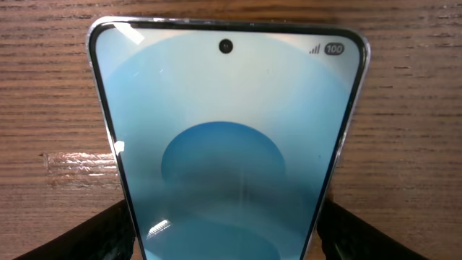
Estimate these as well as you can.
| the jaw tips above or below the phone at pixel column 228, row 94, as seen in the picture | below |
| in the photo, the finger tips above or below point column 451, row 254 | above |
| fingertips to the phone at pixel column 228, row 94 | 5.4cm |
